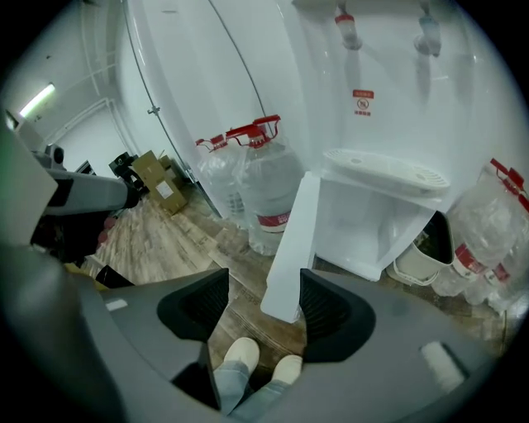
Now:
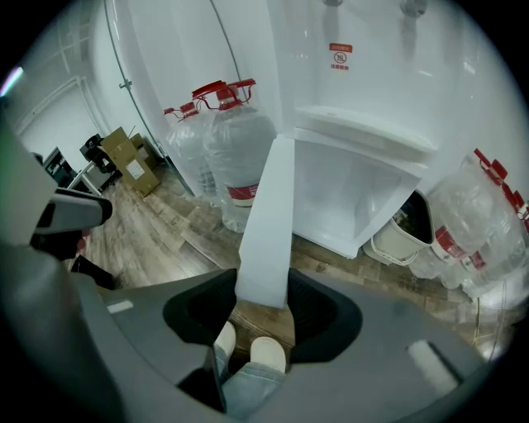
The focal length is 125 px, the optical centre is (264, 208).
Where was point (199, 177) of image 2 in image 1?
[228, 202]
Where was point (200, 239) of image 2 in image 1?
[227, 259]
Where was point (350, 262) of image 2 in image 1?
[373, 285]
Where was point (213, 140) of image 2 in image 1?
[246, 176]
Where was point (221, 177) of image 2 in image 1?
[252, 206]
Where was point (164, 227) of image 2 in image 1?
[192, 246]
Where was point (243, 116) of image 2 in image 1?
[273, 155]
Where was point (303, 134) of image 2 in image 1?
[329, 175]
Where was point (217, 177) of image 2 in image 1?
[247, 205]
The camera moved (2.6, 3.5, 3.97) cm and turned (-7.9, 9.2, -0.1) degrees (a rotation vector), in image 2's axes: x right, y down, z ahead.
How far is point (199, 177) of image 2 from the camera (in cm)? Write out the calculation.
Same point in image 1: (228, 202)
Lens distortion: small
Without the rotation = (228, 202) rotated by (7.9, -9.2, 0.1) degrees = (204, 183)
Shift in y = 183 − 177 = 6 px, too small to triangulate
Estimated depth ≈ 54.9 cm
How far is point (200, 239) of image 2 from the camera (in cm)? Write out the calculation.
Same point in image 1: (227, 259)
Lens distortion: small
Without the rotation = (227, 259) rotated by (7.9, -9.2, 0.1) degrees = (206, 242)
Shift in x = 206 − 200 = 6 px, too small to triangulate
Estimated depth ≈ 58.6 cm
